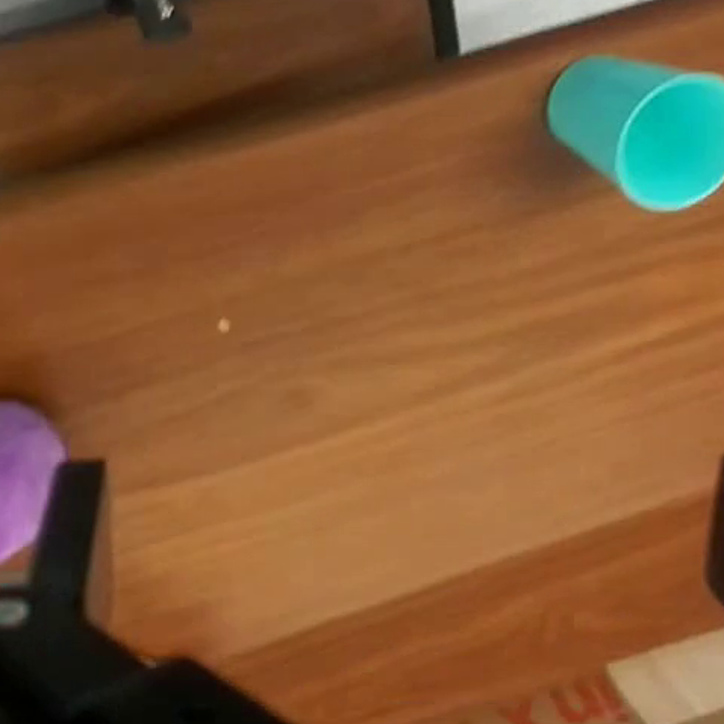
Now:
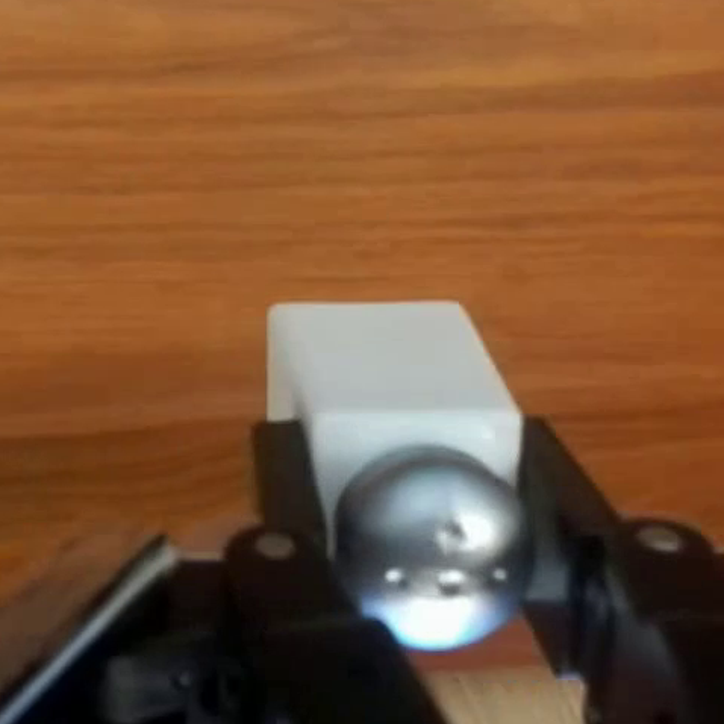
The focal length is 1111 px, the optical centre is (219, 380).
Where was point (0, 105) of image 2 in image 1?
[335, 445]
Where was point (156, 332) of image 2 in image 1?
[446, 533]
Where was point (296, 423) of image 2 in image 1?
moved
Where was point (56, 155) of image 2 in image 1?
[372, 460]
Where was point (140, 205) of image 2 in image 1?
[426, 470]
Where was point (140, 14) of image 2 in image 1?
[411, 373]
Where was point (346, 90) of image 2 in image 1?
[542, 373]
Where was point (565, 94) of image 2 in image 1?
[680, 334]
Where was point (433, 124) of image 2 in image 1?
[600, 375]
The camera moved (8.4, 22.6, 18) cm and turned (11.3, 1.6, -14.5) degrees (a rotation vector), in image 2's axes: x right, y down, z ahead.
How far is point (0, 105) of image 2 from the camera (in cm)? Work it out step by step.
In image 1: (335, 445)
Lens distortion: small
Corrected for the turn = (335, 445) rotated by (-11.3, -1.6, 14.5) degrees = (259, 692)
Disparity in y = 692 − 105 = 587 px
Pixels from centre = 692 − 380 = 312 px
Depth = (focal length × move down − pixels from centre × move ahead) / disparity = (1111 × 22.6 − 312 × 18) / 587 = (25108.6 − 5616) / 587 = 19492.6 / 587 = 33.2 cm
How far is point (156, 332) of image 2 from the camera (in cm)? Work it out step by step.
In image 1: (446, 533)
Lens distortion: small
Corrected for the turn = (446, 533) rotated by (-11.3, -1.6, 14.5) degrees = (349, 814)
Disparity in y = 814 − 332 = 482 px
Pixels from centre = 814 − 380 = 434 px
Depth = (focal length × move down − pixels from centre × move ahead) / disparity = (1111 × 22.6 − 434 × 18) / 482 = (25108.6 − 7812) / 482 = 17296.6 / 482 = 35.9 cm
